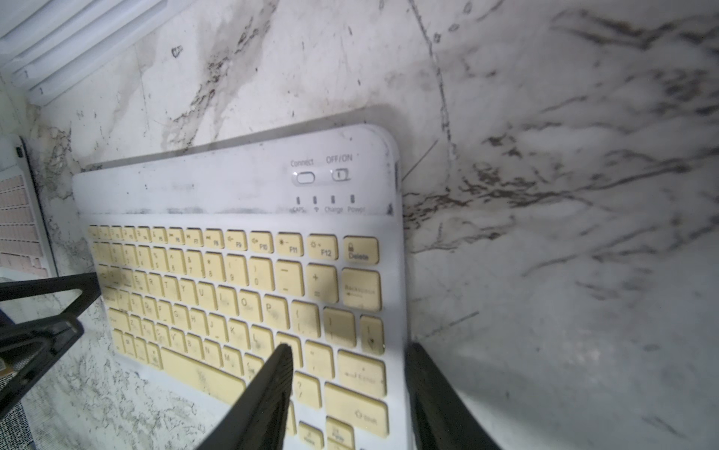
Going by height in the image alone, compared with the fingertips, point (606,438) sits lower.
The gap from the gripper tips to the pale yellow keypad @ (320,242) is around 1.7 inches.
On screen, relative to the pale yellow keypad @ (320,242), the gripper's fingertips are lower.
